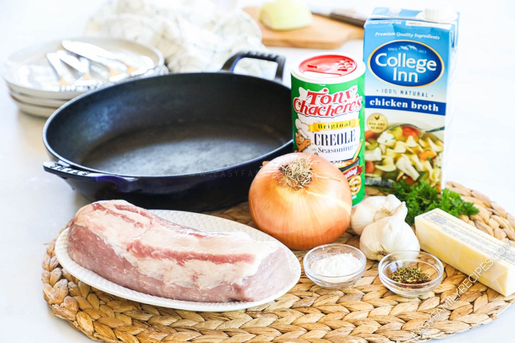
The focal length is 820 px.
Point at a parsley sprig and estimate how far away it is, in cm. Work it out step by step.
Position in the image: (431, 200)
Edges: (393, 191), (478, 210)
Span in pixels = √((478 − 393)² + (210 − 191)²) = 87 px
True span ≈ 8.7 cm
Depth = focal length × true span ÷ span in pixels = 820 × 8.7 ÷ 87 = 82.0 cm
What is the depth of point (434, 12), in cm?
76.4
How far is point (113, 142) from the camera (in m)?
0.957
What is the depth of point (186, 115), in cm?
100.4
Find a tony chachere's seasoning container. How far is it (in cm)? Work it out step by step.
Position in the image: (331, 113)
Edges: (318, 55), (352, 204)
Span in pixels = √((352 − 318)² + (204 − 55)²) = 153 px
True span ≈ 14.5 cm
Depth = focal length × true span ÷ span in pixels = 820 × 14.5 ÷ 153 = 77.7 cm
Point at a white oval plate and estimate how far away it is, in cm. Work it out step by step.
Position in the image: (169, 302)
Edges: (62, 265), (299, 263)
Span in pixels = √((299 − 62)² + (265 − 263)²) = 237 px
True span ≈ 20.8 cm
Depth = focal length × true span ÷ span in pixels = 820 × 20.8 ÷ 237 = 72.0 cm
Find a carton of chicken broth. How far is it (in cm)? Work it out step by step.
Position in the image: (407, 94)
Edges: (404, 179), (412, 10)
Span in pixels = √((412 − 404)² + (179 − 10)²) = 169 px
True span ≈ 16.5 cm
Depth = focal length × true span ÷ span in pixels = 820 × 16.5 ÷ 169 = 80.1 cm
